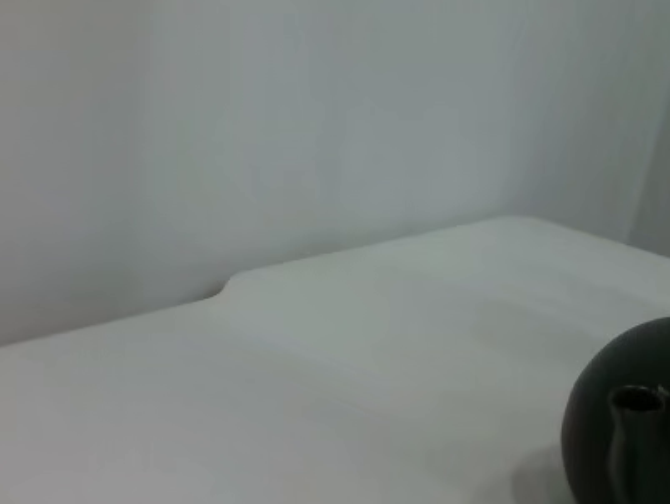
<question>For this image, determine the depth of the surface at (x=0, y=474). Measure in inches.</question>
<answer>The surface at (x=0, y=474) sits about 14.6 inches away.</answer>
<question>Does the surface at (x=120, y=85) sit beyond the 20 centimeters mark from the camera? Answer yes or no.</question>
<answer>Yes</answer>
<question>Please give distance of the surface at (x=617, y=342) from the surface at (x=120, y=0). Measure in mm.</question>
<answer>Somewhere around 270 millimeters.</answer>
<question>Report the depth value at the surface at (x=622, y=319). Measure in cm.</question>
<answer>I'd say 65.2 centimeters.</answer>
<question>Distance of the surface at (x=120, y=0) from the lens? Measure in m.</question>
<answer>I'd estimate 0.478 meters.</answer>
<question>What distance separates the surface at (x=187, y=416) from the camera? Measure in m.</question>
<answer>0.439 meters.</answer>
